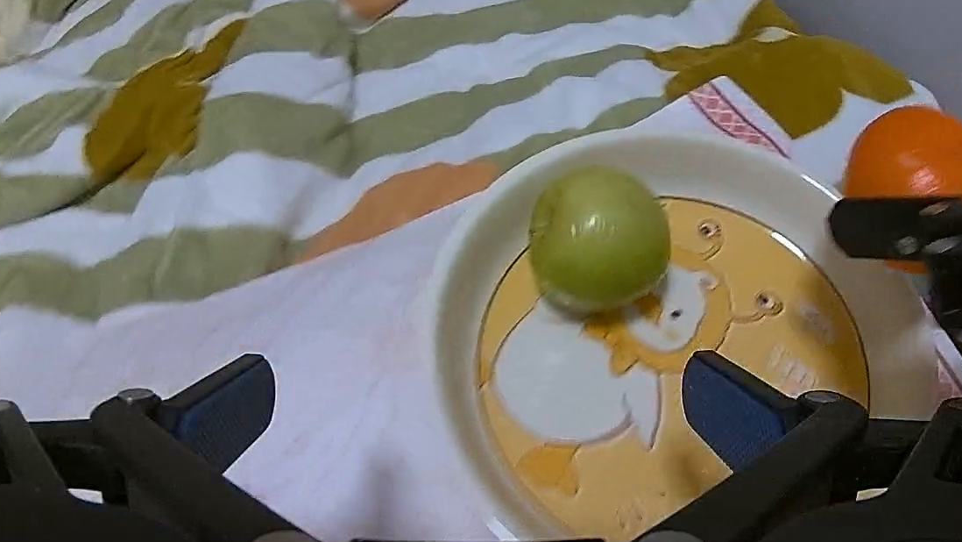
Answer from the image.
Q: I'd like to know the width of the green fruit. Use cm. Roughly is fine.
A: 5 centimeters
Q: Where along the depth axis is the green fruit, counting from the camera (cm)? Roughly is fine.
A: 23 centimeters
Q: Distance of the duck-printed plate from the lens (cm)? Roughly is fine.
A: 25 centimeters
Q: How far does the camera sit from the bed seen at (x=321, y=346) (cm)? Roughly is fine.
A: 26 centimeters
